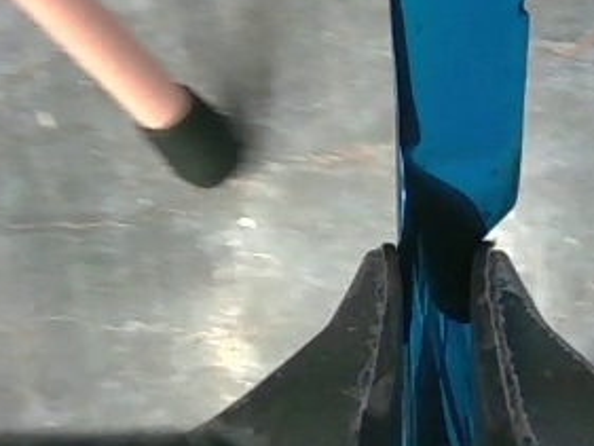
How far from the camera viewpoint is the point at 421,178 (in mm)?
129

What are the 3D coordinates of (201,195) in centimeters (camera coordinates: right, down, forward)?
(-2.5, -0.8, 26.6)

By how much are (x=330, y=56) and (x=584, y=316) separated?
0.092 metres

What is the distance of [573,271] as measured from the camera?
0.679 ft

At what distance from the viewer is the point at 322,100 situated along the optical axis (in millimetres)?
239

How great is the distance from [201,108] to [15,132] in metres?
0.092

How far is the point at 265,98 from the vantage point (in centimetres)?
24.9

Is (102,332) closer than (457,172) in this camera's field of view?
No

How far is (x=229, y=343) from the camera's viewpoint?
10.51 inches

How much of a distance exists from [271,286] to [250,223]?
0.060 ft

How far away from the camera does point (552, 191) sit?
0.679 feet

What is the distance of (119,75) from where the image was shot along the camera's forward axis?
0.221m

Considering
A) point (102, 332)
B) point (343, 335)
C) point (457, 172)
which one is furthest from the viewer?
point (102, 332)

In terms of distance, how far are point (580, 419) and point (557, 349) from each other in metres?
0.020

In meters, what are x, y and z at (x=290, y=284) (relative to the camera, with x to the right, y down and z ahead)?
(-0.001, 0.016, 0.252)

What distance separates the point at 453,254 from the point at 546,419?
5.5 centimetres

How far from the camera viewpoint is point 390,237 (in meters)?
0.234

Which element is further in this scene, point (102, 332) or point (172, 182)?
point (102, 332)

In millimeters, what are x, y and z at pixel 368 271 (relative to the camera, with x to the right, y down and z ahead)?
(11, 7, 132)

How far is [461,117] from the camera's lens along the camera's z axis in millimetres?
124

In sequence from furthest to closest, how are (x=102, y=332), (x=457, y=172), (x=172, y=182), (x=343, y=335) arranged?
1. (x=102, y=332)
2. (x=172, y=182)
3. (x=457, y=172)
4. (x=343, y=335)

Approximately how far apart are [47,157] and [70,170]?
0.033ft
